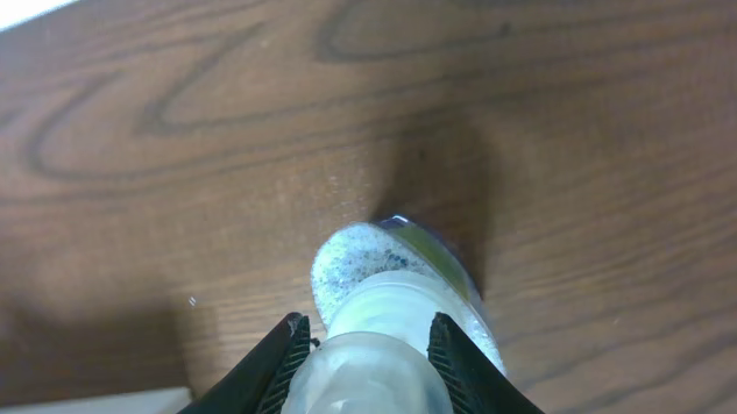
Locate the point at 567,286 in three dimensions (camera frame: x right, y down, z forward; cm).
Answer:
(11.2, 4.5, 21.4)

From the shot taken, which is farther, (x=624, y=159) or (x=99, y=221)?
(x=99, y=221)

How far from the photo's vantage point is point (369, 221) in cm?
23.4

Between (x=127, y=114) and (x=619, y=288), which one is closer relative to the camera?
(x=619, y=288)

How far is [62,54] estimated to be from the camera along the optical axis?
0.275m

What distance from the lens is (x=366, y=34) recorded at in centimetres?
23.3

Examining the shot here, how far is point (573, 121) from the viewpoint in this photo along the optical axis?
212mm

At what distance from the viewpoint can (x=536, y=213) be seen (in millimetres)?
216

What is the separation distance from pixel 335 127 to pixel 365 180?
0.039m

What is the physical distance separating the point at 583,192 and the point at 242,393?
21.0 centimetres

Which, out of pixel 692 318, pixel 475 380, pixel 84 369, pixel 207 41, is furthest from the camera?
pixel 84 369

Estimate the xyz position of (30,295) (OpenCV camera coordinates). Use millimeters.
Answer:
(-257, 68, 282)

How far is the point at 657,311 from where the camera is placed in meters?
0.205

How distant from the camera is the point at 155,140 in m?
0.261

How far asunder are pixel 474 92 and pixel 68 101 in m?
0.290

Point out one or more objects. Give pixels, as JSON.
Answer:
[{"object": "bottle", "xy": [397, 288]}]

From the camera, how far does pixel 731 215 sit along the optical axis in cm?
19.9
